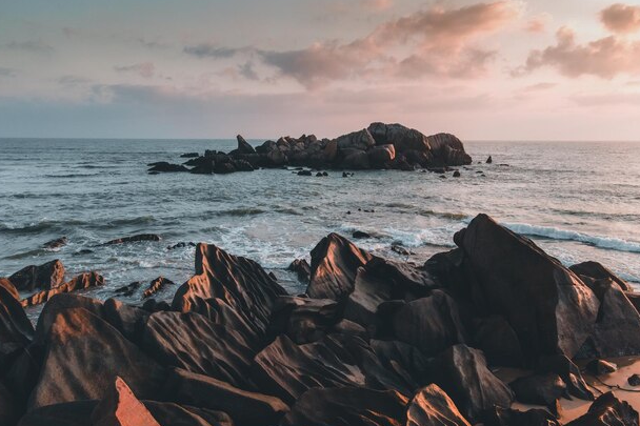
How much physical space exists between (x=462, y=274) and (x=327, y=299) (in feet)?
10.1

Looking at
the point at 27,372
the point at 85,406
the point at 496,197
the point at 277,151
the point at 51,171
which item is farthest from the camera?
the point at 277,151

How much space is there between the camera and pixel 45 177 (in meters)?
46.9

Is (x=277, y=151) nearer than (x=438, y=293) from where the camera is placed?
No

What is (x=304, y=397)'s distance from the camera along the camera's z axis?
4.97m

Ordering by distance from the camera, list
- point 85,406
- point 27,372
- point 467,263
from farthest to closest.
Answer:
point 467,263
point 27,372
point 85,406

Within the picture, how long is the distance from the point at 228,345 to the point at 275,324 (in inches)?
58.7

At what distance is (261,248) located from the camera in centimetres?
1717

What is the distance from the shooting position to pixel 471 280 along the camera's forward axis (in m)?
8.94

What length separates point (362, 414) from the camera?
484cm

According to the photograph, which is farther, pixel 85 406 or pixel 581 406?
pixel 581 406

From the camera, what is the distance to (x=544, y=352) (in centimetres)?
723

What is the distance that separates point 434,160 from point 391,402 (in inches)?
2629

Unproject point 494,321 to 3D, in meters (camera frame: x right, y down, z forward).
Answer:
(3.21, 2.00, 7.56)

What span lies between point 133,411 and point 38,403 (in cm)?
188

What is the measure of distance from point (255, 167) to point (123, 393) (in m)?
60.9

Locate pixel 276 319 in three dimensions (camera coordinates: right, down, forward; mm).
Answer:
(-836, 2035, 7830)

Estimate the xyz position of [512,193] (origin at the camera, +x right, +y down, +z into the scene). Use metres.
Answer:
(18.01, -1.87, 38.50)

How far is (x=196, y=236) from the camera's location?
777 inches

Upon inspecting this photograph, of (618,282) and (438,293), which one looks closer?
(438,293)

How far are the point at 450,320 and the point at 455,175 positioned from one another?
1892 inches

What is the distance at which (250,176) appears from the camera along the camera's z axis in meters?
51.0

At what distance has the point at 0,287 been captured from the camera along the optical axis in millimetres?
7361
